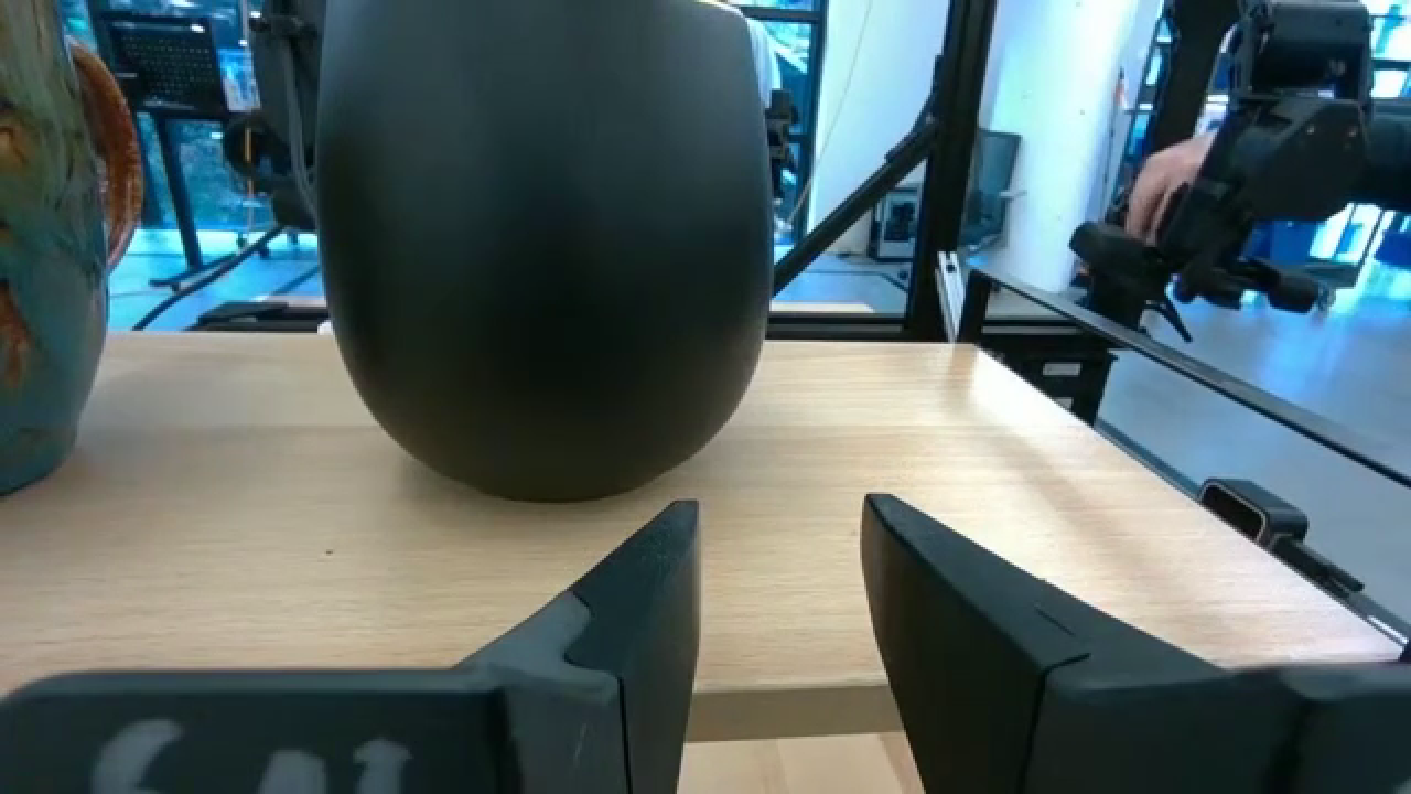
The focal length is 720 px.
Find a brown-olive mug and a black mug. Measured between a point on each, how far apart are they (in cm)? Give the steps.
Brown-olive mug: at (40, 243), depth ≈ 15.1 cm
Black mug: at (547, 243), depth ≈ 13.6 cm
Gap across the image ≈ 11.2 cm
Depth gap = 15.1 − 13.6 = 1.5 cm
Straight-line distance = √(gap across the image² + depth gap²) = √(11.2² + 1.5²) = 11.3 cm
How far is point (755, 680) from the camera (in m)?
0.127
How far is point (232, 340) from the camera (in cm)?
27.8
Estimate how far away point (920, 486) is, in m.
0.200
